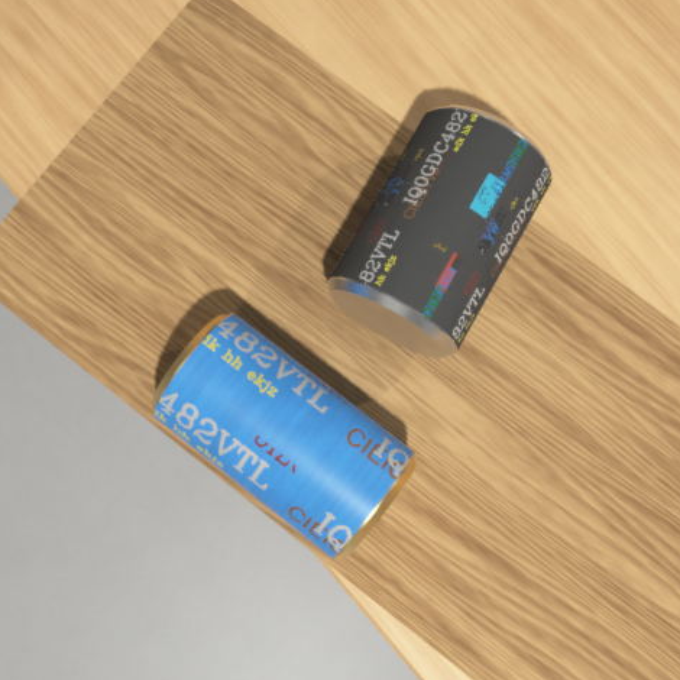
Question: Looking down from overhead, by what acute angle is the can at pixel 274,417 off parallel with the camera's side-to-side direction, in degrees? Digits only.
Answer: 37

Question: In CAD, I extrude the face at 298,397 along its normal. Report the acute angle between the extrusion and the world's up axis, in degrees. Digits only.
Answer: 31

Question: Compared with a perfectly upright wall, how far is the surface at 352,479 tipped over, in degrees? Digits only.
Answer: 88

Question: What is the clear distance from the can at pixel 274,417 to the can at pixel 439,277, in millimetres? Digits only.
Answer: 38

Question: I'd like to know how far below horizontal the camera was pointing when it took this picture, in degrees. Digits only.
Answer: 79

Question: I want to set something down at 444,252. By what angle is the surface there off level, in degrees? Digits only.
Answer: 11

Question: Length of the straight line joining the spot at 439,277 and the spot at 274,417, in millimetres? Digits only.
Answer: 102

